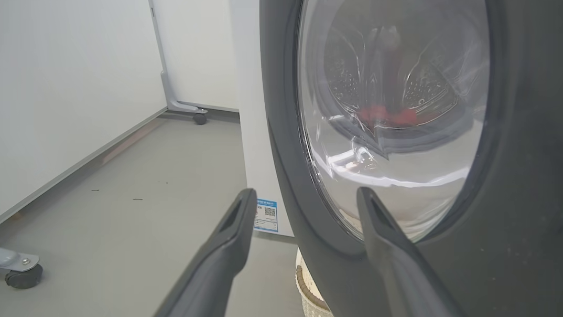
- Let me know the depth of the spot at (123,61). Roughly is fine. Spell it out.
- Eighty-nine centimetres.
- For this image, determine the depth of the spot at (120,232). Roughly is fine. Spell it out.
- Fifty-seven centimetres.
- How far off is the spot at (115,89) from the spot at (120,232)? Roughly is fine. Spell it out.
- Fifty-three centimetres.
- Now find how far the spot at (194,138) is from the spot at (267,306). Roughly is fine. Spell it out.
- Sixty-one centimetres.
- What's the depth of the spot at (267,306) in this frame? Roughly is fine. Spell it out.
- Forty-eight centimetres.
